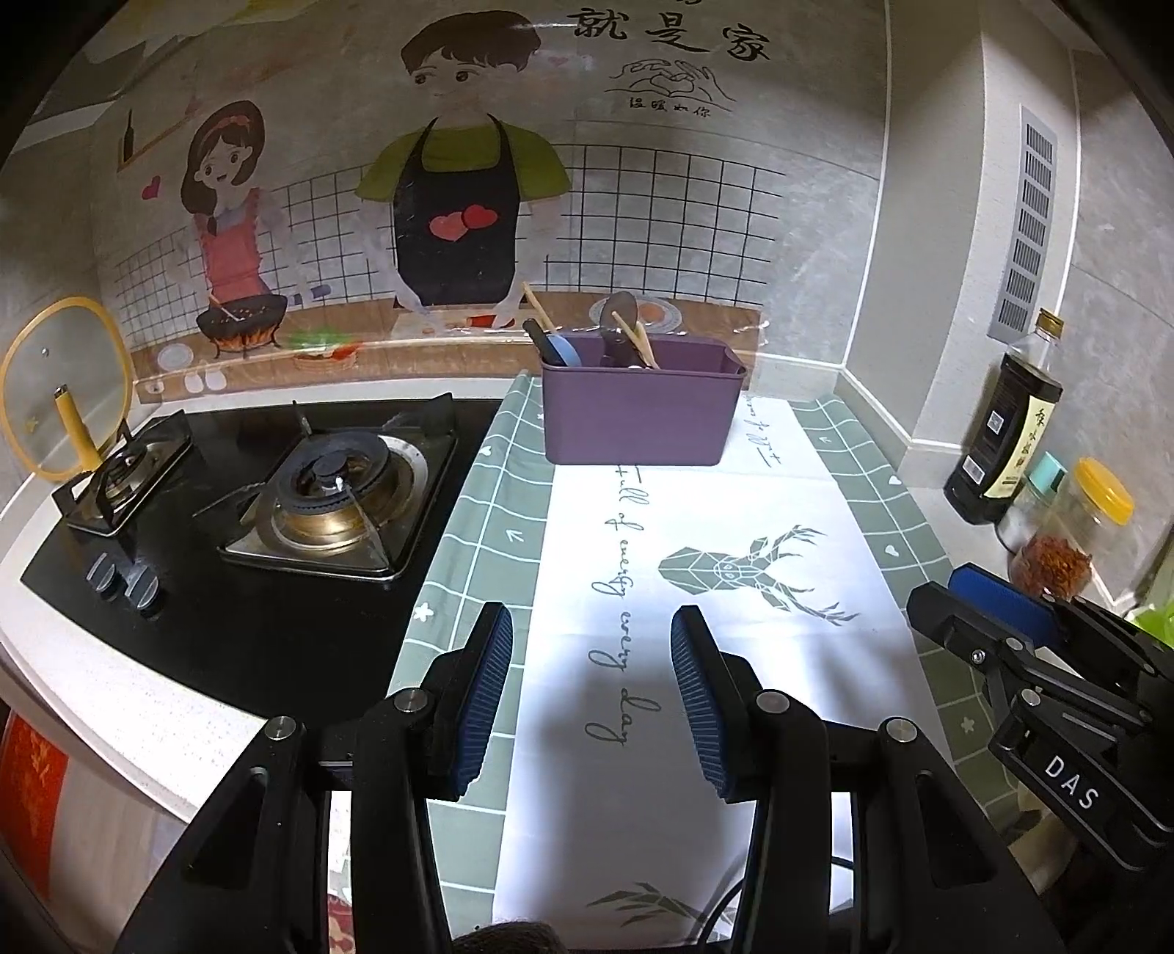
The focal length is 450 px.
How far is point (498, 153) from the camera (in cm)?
41.1
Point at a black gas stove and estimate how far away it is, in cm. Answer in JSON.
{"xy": [250, 555], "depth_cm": 31.1}
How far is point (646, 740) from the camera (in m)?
0.236
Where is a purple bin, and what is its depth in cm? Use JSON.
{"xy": [670, 415], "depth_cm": 41.0}
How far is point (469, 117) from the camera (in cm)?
37.7
